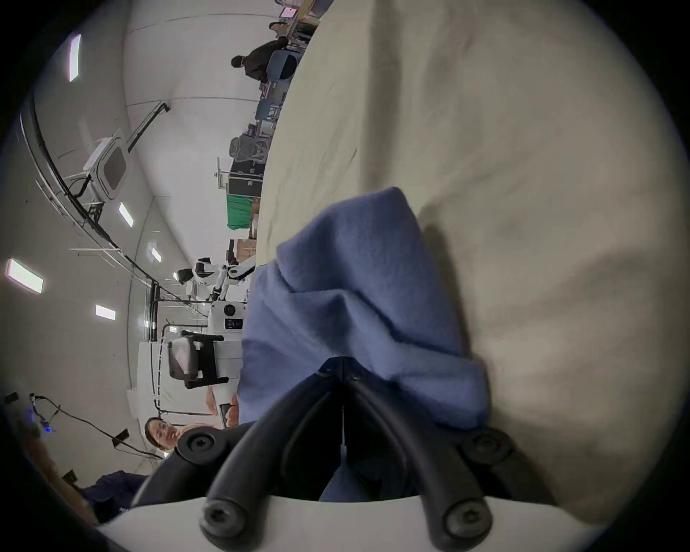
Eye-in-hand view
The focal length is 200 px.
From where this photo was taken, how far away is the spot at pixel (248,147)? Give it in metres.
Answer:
2.955 m
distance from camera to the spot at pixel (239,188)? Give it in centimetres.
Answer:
469.5 cm
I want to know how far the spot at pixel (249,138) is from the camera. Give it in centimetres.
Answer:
287.7 cm
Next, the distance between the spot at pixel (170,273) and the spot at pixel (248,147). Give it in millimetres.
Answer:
9187 mm
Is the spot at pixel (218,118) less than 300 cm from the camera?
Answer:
no
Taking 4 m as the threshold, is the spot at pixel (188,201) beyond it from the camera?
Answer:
yes
